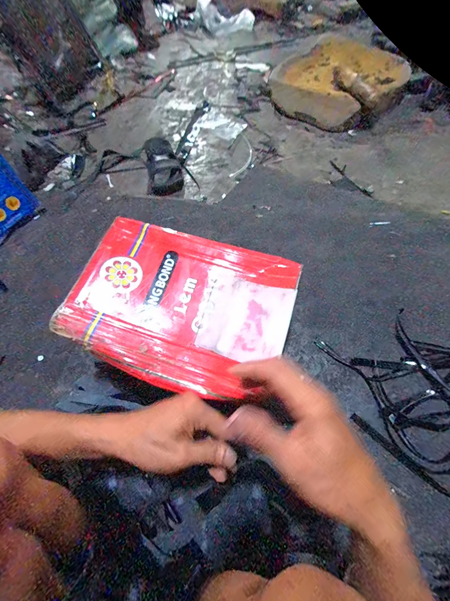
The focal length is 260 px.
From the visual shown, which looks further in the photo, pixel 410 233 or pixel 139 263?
pixel 410 233

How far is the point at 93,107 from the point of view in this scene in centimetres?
107.3

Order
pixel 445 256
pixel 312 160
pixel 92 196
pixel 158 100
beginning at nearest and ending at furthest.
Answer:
pixel 445 256 < pixel 92 196 < pixel 312 160 < pixel 158 100

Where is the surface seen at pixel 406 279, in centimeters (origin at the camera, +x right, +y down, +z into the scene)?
(45.4, -5.2, 65.3)

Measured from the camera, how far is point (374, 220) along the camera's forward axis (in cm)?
73.2

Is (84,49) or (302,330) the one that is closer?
(302,330)

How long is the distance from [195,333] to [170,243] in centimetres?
17.1

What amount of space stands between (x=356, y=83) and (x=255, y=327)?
1125mm

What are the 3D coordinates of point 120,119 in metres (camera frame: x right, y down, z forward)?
(-0.409, -0.706, 1.019)

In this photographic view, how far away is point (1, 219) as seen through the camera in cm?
70.2

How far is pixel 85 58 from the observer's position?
1.20 m

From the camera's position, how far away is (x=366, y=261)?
690 mm

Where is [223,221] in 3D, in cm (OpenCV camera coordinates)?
(-0.4, -23.9, 79.4)

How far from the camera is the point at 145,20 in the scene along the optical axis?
4.523 feet

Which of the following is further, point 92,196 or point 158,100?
point 158,100

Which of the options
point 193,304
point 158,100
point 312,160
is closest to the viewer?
point 193,304

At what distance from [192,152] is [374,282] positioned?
2.476 feet

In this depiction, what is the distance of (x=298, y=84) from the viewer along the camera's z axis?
105.1 centimetres

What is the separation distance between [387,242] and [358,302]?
7.98 inches

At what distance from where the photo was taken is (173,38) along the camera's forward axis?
136.7 centimetres

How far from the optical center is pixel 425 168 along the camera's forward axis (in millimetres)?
914

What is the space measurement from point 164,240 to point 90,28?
1.31 metres

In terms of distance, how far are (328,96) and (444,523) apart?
4.224 feet
